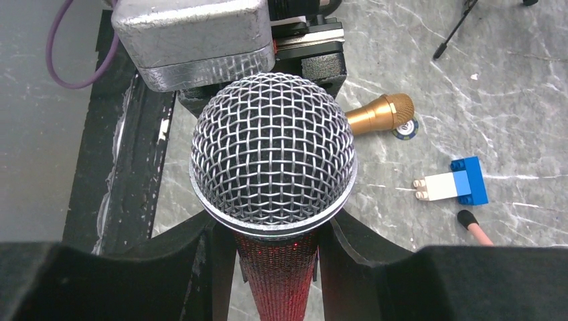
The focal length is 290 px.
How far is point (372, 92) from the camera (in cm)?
42.5
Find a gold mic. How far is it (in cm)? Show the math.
Location: (387, 113)
Edge pixels: (374, 100), (388, 129)
Span in pixels = sqrt((388 - 374)^2 + (129 - 100)^2) = 32 px
Actual span ≈ 4.3 cm
Depth = focal length * actual span / span in pixels = 290 * 4.3 / 32 = 39.0 cm
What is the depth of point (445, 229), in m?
0.407
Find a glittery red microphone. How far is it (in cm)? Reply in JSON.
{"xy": [272, 172], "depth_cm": 7.1}
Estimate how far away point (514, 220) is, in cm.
41.0
